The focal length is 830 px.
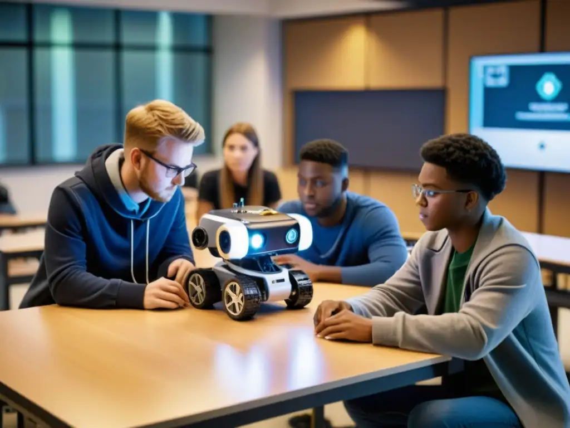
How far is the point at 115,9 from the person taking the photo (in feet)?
29.7

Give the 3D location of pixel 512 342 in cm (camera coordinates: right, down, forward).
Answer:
(58, 33, 212)

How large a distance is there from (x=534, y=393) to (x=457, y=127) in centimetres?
549

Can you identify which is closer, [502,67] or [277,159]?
[502,67]

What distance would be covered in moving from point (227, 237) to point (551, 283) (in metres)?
2.53

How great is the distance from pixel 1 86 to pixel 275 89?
2.86m

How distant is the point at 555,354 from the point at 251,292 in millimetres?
841

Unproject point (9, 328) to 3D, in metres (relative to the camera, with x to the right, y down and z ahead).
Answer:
(-0.78, 0.33, 2.37)

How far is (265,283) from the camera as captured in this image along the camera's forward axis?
2449 mm

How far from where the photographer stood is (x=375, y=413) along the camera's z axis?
8.06ft

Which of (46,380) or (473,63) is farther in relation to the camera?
(473,63)

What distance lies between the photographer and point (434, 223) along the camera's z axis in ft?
7.38

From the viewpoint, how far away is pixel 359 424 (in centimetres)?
254

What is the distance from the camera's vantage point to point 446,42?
290 inches

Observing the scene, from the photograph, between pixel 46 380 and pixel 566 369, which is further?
pixel 566 369

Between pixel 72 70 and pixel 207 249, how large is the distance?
19.0ft

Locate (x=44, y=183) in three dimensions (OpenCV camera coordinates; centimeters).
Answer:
(-246, -32, 852)

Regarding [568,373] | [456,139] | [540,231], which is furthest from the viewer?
[540,231]

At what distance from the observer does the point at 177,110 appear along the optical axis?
2576mm

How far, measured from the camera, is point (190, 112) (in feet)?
32.1

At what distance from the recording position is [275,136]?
912 centimetres

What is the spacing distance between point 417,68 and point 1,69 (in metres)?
4.19

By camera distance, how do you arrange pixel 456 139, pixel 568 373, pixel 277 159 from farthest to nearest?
pixel 277 159, pixel 568 373, pixel 456 139
